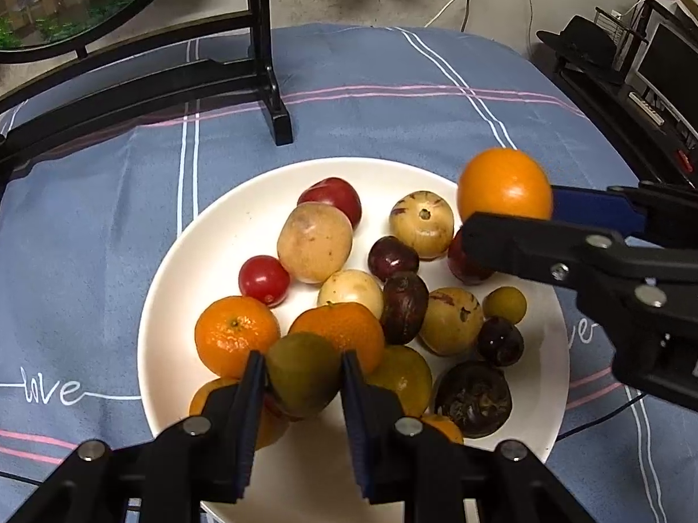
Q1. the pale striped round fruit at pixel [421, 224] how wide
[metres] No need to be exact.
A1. About 0.04 metres, judging by the image.

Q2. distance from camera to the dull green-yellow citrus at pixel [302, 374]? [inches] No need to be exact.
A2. Around 4 inches.

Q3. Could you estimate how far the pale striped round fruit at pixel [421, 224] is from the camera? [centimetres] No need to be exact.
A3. Somewhere near 21 centimetres.

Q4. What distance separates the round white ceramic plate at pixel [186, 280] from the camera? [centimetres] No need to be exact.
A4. 21 centimetres.

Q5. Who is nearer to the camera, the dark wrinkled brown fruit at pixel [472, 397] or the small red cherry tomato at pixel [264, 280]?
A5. Looks like the dark wrinkled brown fruit.

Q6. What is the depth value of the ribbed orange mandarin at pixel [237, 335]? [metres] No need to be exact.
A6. Close to 0.17 metres.

